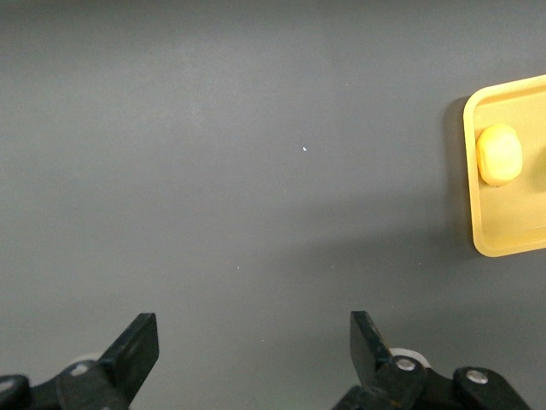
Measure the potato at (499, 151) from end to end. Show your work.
Real size: about 9.0 cm
Edge pixels: (499, 124), (499, 185)
Apparent size = 185 - 124 = 61 px
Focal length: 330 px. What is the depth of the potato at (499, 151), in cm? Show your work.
Depth = focal length * real size / apparent size = 330 * 9.0 / 61 = 48.7 cm
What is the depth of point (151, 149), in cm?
52.1
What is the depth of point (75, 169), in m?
0.53
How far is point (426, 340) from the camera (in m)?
0.59
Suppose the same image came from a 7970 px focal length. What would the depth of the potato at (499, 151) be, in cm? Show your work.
Depth = focal length * real size / apparent size = 7970 * 9.0 / 61 = 1175.9 cm
